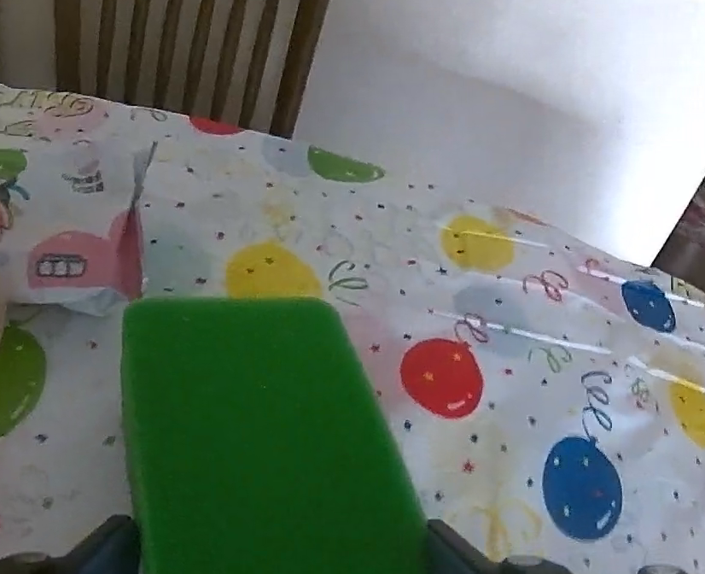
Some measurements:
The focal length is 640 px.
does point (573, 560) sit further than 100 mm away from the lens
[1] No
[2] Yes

2

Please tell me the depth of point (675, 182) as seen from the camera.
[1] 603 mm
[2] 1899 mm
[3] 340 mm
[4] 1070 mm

4

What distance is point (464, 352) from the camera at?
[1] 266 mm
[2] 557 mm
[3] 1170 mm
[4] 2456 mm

1

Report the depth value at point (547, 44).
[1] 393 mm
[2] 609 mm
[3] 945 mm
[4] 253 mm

3

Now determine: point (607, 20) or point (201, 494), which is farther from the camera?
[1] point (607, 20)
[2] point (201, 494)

1

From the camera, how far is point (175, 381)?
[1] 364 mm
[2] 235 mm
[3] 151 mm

3

